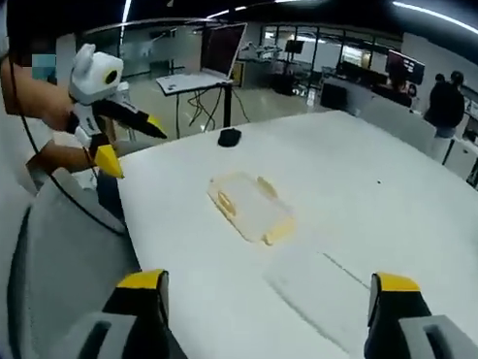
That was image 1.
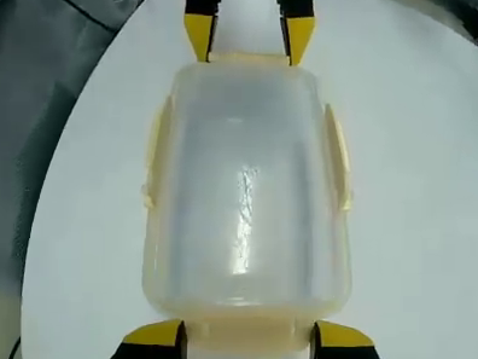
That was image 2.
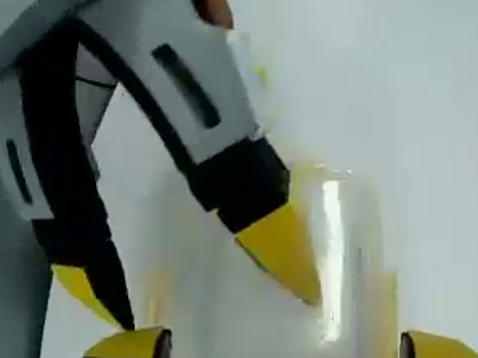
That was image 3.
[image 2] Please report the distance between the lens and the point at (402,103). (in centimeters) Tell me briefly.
Somewhere near 27.3 centimetres.
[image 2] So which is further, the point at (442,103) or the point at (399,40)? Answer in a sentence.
It's the point at (399,40).
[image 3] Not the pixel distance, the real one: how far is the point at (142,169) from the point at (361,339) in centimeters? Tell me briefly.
Roughly 22.6 centimetres.
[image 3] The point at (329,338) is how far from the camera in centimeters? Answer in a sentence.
I'd estimate 19.1 centimetres.
